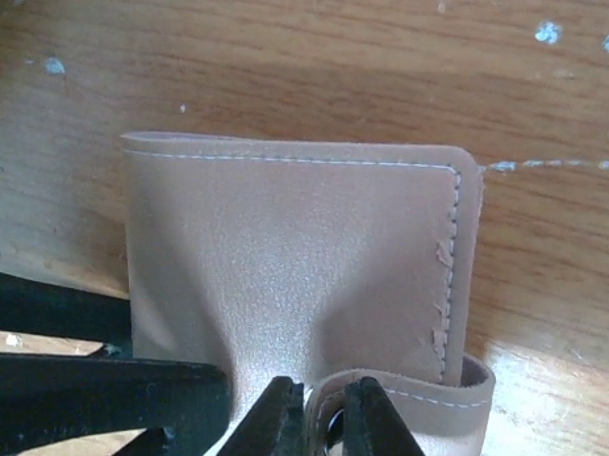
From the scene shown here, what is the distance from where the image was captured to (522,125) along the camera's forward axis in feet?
0.32

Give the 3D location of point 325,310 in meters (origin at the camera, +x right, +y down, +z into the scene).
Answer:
(0.004, 0.016, 0.099)

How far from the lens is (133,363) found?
95mm

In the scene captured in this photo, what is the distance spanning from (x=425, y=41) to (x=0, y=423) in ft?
0.32

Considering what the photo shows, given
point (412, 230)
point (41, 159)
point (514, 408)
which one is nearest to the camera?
point (412, 230)

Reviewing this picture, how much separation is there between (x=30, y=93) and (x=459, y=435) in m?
0.13

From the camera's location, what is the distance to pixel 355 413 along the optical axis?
7.4cm

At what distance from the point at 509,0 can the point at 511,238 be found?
4.6 centimetres

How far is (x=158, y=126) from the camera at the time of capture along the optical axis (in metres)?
0.12

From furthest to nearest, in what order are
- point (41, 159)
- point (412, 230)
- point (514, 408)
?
point (41, 159)
point (514, 408)
point (412, 230)

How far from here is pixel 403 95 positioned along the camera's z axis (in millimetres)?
104

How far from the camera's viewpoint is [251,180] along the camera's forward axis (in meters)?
0.10

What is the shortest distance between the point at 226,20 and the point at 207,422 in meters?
0.09

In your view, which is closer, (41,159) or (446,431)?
(446,431)

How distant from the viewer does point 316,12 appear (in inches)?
4.17

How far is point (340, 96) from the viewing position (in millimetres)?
109

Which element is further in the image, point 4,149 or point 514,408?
point 4,149

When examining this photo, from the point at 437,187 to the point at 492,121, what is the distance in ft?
0.08

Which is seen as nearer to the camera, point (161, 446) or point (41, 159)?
point (161, 446)

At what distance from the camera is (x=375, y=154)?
0.09m

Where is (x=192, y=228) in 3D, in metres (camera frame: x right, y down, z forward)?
(-0.022, 0.000, 0.102)

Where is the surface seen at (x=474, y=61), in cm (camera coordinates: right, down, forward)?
(3.3, -3.2, 9.8)
